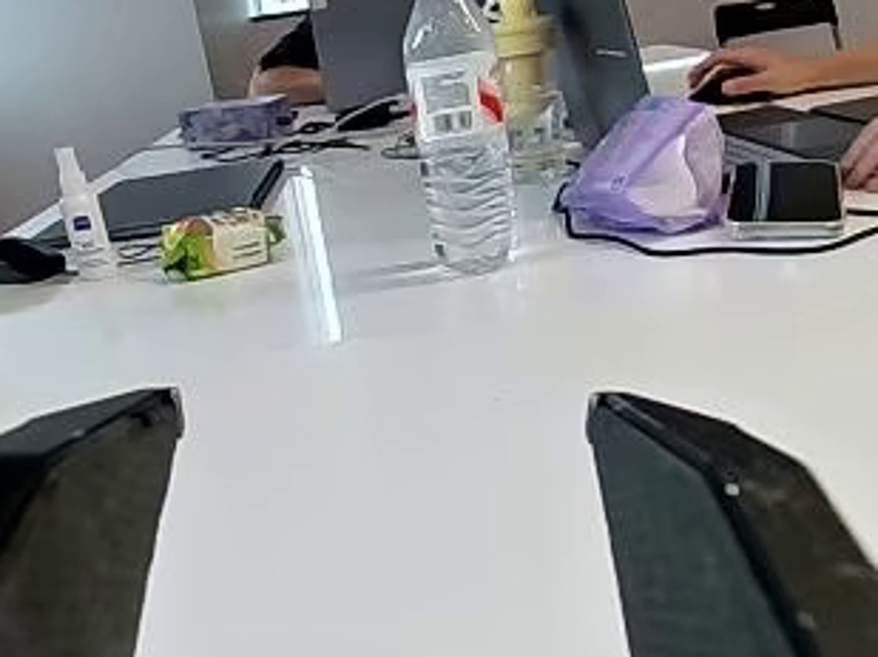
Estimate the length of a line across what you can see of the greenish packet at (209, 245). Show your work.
Real span ~ 9.6 cm
Endpoints: (164, 254), (276, 234)
Span in the image = sqrt((276 - 164)**2 + (254 - 234)**2) = 114 px
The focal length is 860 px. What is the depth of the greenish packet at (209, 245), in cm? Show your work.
Distance from the camera = focal length * real span / span in the image = 860 * 9.6 / 114 = 72.4 cm
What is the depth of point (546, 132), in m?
0.901
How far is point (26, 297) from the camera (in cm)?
76.9
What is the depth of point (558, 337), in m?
0.512
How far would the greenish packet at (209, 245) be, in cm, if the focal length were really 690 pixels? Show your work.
Distance from the camera = focal length * real span / span in the image = 690 * 9.6 / 114 = 58.1 cm
